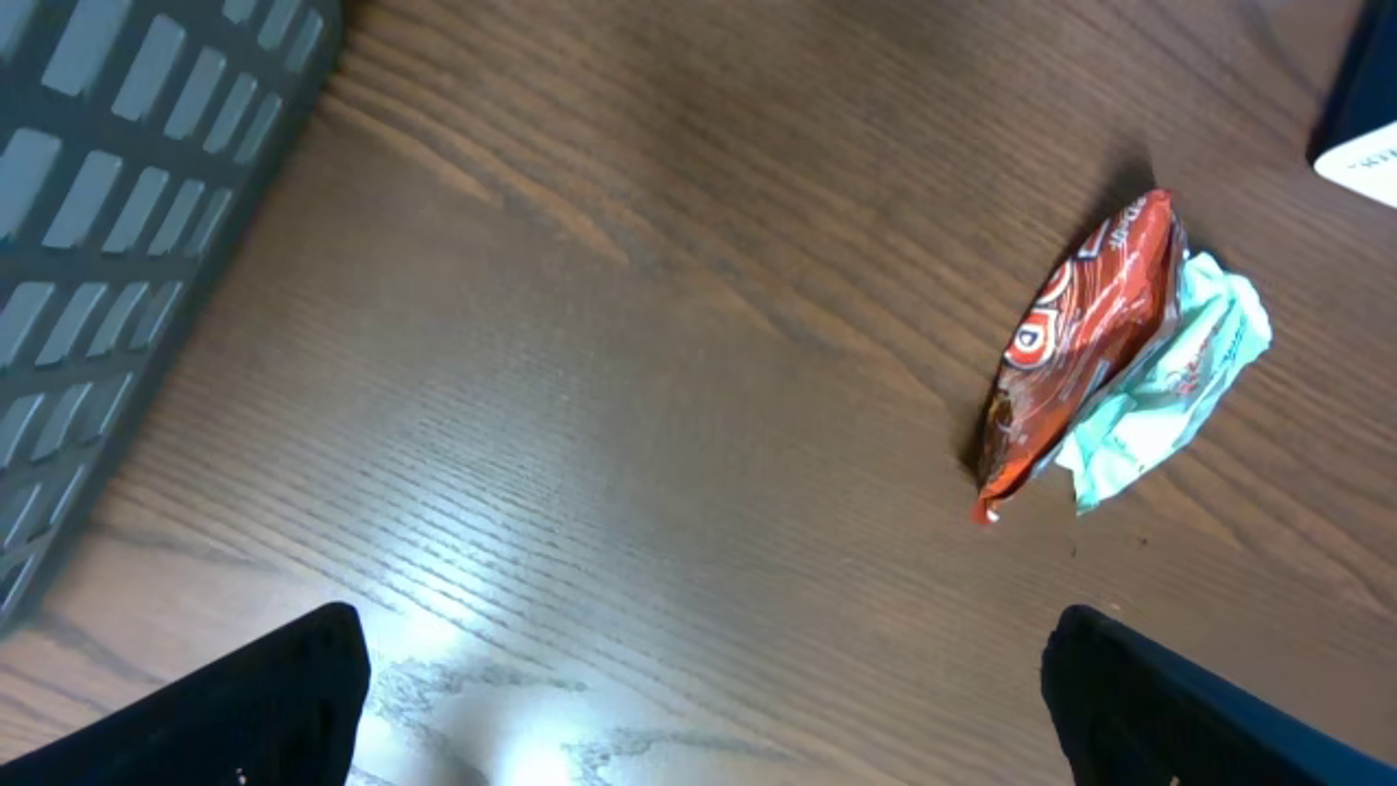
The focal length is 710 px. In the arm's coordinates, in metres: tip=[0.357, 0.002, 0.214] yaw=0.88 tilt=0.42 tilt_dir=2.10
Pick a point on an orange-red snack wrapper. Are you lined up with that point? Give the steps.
Orange-red snack wrapper: pixel (1103, 313)
Spot straight below the gripper: (625, 437)
Offset right in the image ≈ 0.208 m
Offset up in the image ≈ 0.058 m
Image right, in the arm's axes = (cos(yaw), sin(yaw)) = (cos(0.88), sin(0.88)) = (0.637, 0.771)
Image up, in the arm's axes = (-sin(yaw), cos(yaw)) = (-0.771, 0.637)
Move = offset right · image right + offset up · image up = 0.208 · (0.637, 0.771) + 0.058 · (-0.771, 0.637) = (0.088, 0.197) m
New position = tip + move = (0.357, 0.002) + (0.088, 0.197) = (0.445, 0.199) m
Length of the move = √(0.088² + 0.197²) = 0.216 m
Lined up (within 0.02 m)? 0.216 ≥ 0.02, so no
